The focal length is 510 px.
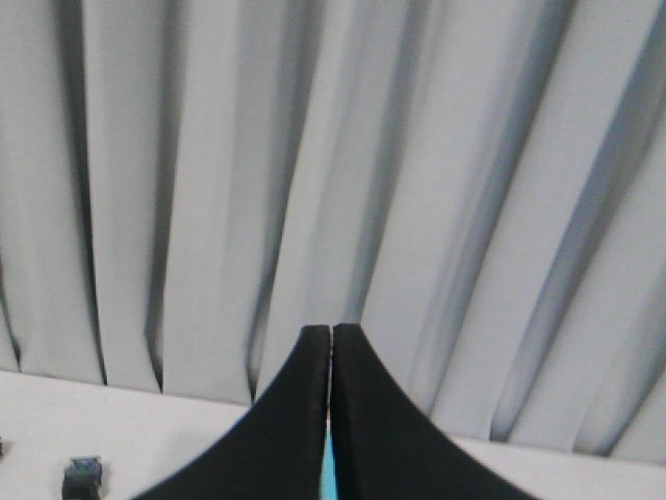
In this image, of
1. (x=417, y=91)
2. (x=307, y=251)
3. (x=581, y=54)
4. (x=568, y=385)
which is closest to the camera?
(x=581, y=54)

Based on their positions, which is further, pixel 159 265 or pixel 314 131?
pixel 159 265

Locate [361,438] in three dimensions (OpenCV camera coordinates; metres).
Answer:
(0.004, 0.027, 0.071)

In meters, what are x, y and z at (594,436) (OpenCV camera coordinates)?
(0.364, 0.273, 0.710)

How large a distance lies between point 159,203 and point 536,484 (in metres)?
0.584

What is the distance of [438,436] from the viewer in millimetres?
71

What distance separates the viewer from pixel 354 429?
74 mm

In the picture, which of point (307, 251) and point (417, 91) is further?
point (307, 251)

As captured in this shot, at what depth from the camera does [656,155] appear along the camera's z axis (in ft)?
1.687

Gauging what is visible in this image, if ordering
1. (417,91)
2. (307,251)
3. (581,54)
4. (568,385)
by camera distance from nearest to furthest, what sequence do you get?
(581,54)
(417,91)
(307,251)
(568,385)

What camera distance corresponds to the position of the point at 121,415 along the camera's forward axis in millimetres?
674

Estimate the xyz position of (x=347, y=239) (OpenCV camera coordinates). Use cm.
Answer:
(2.0, 0.1, 59.3)

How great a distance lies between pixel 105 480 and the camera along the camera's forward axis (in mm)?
588

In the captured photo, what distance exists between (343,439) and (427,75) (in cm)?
48.2

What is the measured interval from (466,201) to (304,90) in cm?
21.1

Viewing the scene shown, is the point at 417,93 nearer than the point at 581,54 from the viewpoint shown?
No

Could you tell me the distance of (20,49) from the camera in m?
0.491

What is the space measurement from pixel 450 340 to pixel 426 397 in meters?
0.102

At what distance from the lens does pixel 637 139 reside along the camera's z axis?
1.722 feet

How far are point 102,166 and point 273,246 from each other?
20.3 cm

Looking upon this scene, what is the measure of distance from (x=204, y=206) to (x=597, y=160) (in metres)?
0.412

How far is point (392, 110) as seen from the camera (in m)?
0.545

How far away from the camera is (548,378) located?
2.141 feet
